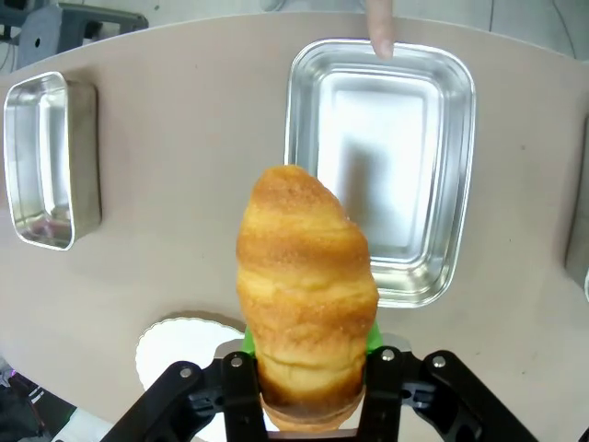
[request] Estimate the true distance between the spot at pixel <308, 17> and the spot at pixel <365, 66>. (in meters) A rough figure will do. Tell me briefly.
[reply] Roughly 0.07 m.
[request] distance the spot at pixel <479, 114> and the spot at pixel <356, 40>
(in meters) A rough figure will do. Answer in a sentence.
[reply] It comes to 0.13 m.
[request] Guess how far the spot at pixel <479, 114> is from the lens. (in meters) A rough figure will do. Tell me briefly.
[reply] Around 0.24 m.
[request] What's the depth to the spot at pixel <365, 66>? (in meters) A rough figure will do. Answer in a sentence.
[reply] That's 0.23 m.
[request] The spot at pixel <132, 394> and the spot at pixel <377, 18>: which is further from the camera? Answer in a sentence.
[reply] The spot at pixel <132, 394>, it's more distant.
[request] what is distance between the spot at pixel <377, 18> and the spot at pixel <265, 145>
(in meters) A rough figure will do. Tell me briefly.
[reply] About 0.14 m.
